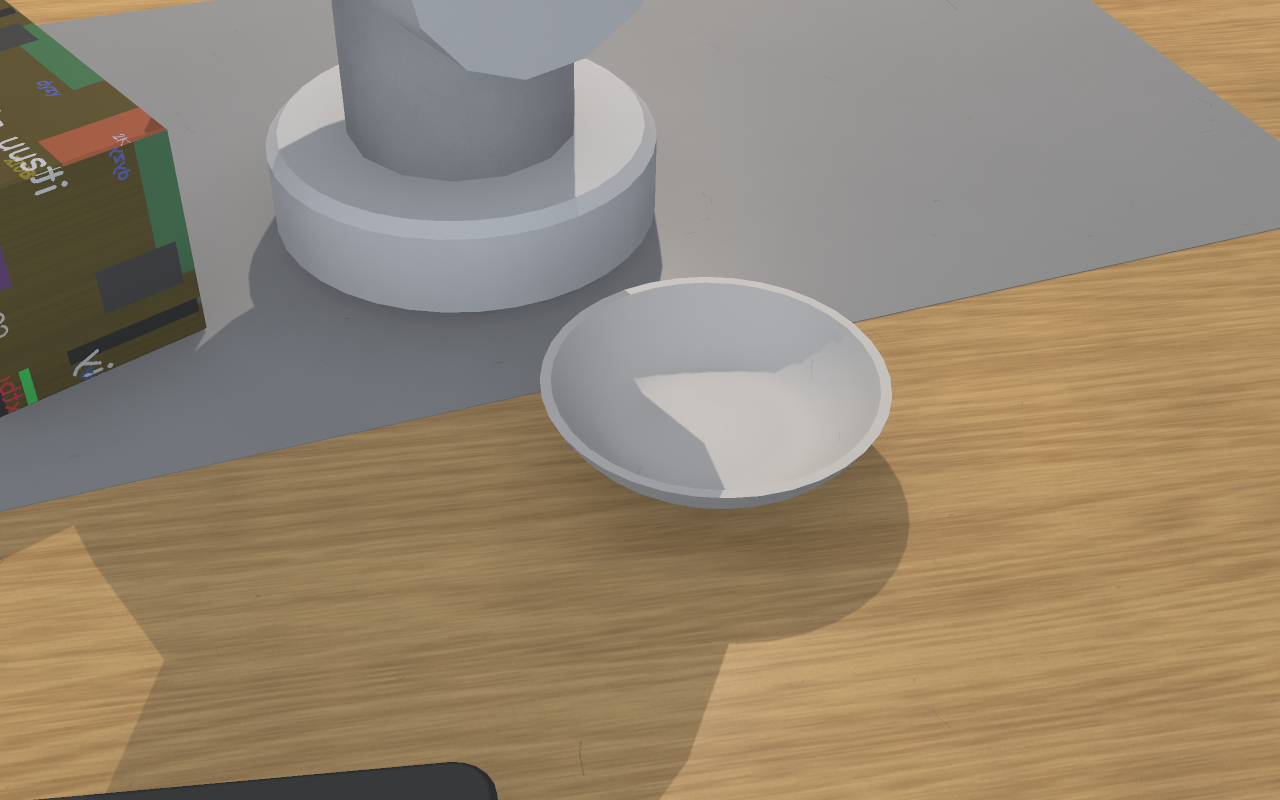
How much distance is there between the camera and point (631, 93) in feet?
1.750

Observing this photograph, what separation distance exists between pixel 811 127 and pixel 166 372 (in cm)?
25.5

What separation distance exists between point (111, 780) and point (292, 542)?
82 mm

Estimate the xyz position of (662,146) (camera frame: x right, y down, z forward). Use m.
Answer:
(0.008, -0.093, 0.575)

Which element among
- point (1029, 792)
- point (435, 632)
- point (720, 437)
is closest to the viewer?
point (1029, 792)

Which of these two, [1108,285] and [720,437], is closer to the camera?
[720,437]

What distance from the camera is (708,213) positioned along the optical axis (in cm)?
54.1

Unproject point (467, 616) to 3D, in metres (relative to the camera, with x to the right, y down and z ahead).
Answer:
(-0.043, 0.055, 0.395)

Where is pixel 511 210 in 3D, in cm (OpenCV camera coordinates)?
(-3.9, -5.7, 47.6)

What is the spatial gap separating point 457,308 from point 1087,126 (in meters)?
0.259

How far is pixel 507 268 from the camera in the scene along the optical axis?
48.0 centimetres

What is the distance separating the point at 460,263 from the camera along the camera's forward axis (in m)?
0.476

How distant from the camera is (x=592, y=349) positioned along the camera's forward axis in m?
0.456

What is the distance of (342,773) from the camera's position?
1.141 feet

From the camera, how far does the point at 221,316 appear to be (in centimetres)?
49.0

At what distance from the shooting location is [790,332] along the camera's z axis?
46.5 centimetres

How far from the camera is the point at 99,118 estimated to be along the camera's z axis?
0.443 metres

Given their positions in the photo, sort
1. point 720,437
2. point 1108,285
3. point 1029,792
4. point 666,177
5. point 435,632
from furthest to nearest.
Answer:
point 666,177, point 1108,285, point 720,437, point 435,632, point 1029,792

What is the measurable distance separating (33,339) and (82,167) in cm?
5.3

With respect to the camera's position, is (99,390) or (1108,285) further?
(1108,285)

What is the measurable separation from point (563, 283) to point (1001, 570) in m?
0.166

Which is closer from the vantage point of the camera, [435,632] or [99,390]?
[435,632]

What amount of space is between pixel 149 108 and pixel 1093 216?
34.8 centimetres
